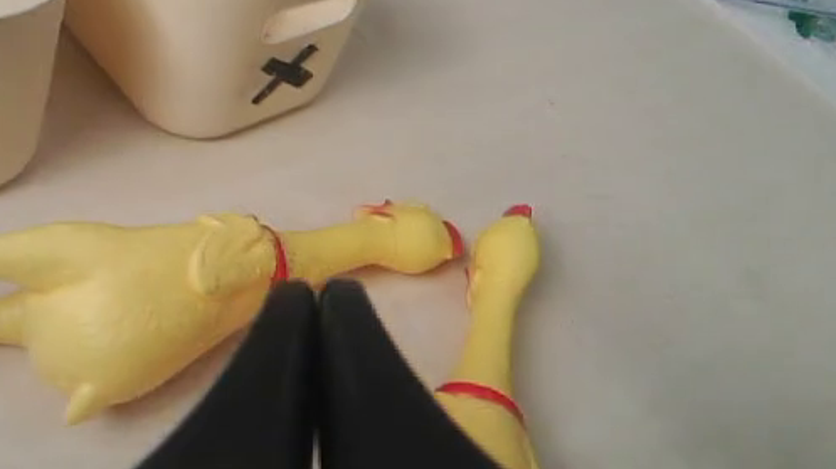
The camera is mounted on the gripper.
> Question for the scene: gripper goes 10cm ahead in its facing direction — is the rubber chicken located at 116,306 still beyond it? Write 1 for yes and 0 for no.
1
> Is the rubber chicken located at 116,306 to the gripper's left or to its right?
left
